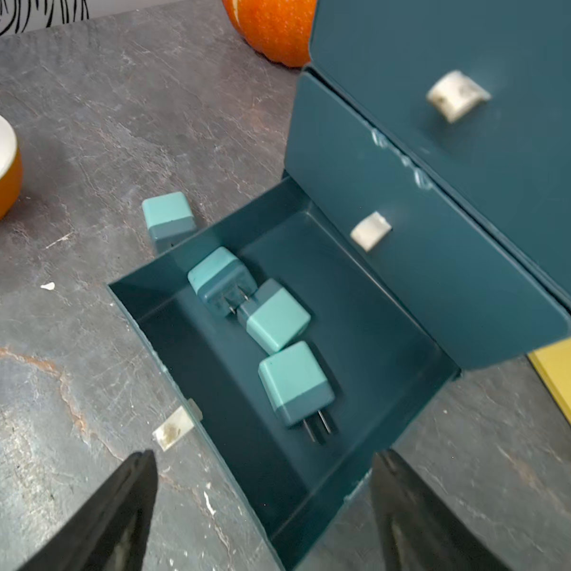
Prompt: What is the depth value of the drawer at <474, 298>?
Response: 6.3 in

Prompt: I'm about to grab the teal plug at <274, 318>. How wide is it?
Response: 1.7 in

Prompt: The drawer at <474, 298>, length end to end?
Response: 7.1 in

